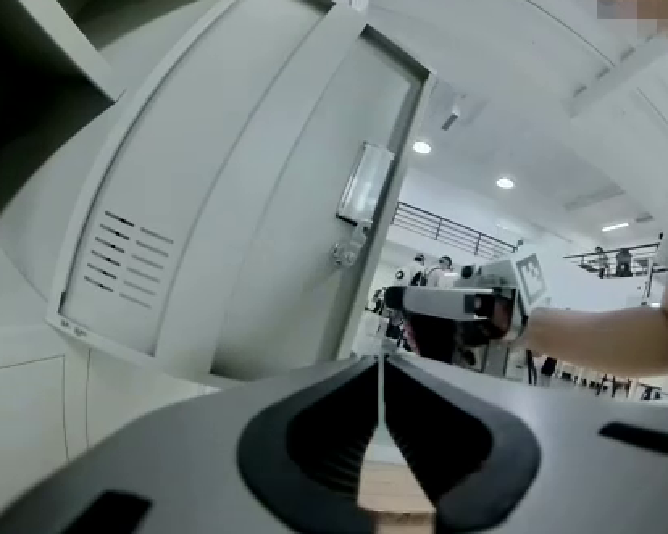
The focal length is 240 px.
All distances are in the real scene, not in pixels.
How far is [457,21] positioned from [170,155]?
6.259ft

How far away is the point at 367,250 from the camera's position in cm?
23.7

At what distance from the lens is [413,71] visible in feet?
0.805

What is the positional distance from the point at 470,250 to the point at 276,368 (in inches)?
243.65

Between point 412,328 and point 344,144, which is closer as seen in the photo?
point 344,144

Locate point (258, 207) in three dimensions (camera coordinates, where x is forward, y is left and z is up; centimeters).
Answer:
(20.0, 6.4, 4.9)

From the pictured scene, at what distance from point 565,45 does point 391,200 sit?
193.2 centimetres

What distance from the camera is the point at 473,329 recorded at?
9.66 inches

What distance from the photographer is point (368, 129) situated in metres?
0.237

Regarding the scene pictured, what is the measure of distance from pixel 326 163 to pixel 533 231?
6.508 meters

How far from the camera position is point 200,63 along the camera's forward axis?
173 mm

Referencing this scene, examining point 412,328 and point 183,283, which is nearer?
point 183,283

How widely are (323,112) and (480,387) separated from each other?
25.3 cm

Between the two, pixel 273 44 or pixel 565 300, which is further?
pixel 565 300

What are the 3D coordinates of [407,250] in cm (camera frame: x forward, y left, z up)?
(528.3, -164.2, 35.0)

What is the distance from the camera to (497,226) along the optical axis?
4.956m

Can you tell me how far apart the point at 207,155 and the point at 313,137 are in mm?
98

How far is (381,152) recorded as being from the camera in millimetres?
235

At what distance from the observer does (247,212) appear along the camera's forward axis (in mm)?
196

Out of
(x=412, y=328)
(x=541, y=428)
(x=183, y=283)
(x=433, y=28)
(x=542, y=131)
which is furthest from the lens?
(x=542, y=131)

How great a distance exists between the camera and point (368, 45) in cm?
22.6

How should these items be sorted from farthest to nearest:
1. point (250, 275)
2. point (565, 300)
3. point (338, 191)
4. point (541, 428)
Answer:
point (565, 300) → point (338, 191) → point (250, 275) → point (541, 428)

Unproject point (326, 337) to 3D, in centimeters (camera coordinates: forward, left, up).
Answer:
(23.4, 0.8, -6.8)
